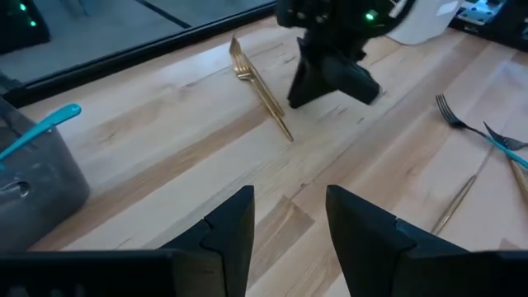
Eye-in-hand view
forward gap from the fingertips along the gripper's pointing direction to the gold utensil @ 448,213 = 13.3 centimeters
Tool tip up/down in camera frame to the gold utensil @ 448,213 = down
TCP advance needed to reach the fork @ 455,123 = 24.8 centimeters
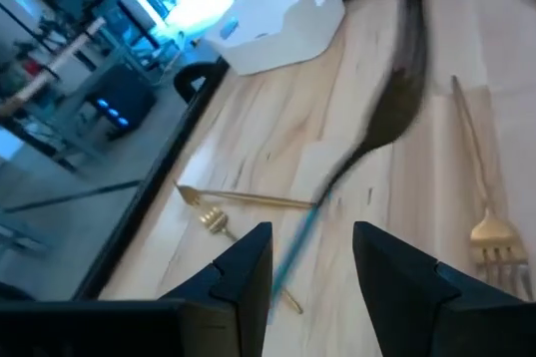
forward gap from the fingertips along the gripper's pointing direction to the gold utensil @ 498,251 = 7.2 centimeters
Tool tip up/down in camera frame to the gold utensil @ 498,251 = down
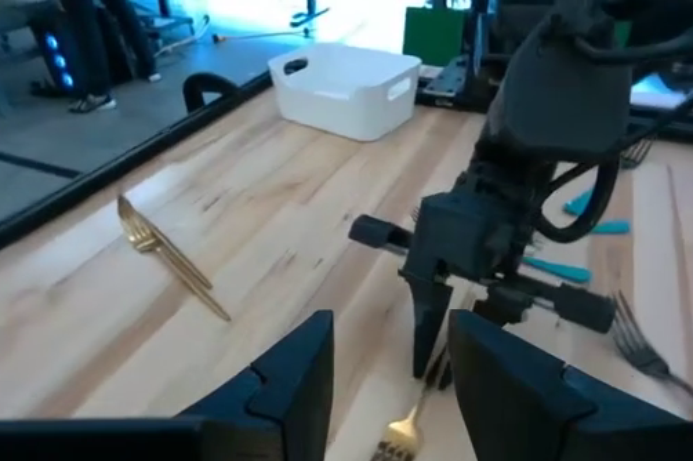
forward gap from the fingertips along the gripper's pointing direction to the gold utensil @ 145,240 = 34.5 centimeters
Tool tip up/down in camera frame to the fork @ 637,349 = down
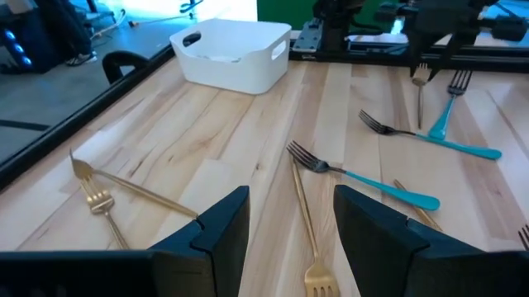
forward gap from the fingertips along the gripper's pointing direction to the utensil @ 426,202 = 14.3 centimeters
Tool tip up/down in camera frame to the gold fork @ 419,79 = up
